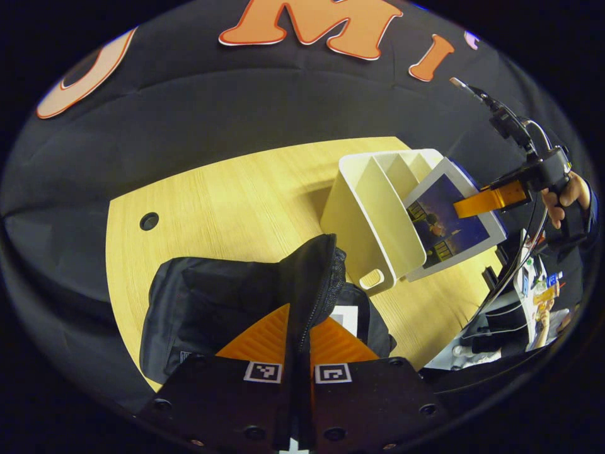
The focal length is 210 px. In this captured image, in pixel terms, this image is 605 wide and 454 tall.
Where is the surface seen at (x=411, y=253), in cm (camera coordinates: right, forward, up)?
(19.8, 32.3, -5.3)

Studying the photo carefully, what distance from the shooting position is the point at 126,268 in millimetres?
328

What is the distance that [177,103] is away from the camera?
0.28 metres

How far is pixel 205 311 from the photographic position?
29.5 centimetres

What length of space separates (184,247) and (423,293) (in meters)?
0.56

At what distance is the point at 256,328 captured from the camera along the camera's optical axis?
10.3cm

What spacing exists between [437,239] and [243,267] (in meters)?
0.35

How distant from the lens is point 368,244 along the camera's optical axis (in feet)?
0.98

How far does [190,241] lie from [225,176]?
22.8cm

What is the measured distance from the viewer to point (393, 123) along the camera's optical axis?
0.61 m

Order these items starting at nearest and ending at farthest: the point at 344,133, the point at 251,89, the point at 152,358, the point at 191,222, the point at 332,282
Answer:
the point at 332,282 < the point at 152,358 < the point at 251,89 < the point at 191,222 < the point at 344,133

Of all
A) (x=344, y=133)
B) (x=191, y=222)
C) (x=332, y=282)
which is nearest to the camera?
(x=332, y=282)

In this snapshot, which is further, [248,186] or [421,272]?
[248,186]

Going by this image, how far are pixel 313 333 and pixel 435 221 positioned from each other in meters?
0.30

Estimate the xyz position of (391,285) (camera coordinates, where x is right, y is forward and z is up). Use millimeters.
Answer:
(134, 268, -98)

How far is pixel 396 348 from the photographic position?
31.7cm

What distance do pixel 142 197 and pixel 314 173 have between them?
1.685ft

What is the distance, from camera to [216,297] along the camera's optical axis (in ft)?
1.01

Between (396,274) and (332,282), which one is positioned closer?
(332,282)

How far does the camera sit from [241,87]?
0.32m

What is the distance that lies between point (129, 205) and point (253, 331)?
592mm

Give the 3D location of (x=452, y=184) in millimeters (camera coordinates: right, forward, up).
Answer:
(233, 242, 76)

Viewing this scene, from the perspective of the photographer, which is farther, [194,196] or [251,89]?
[194,196]
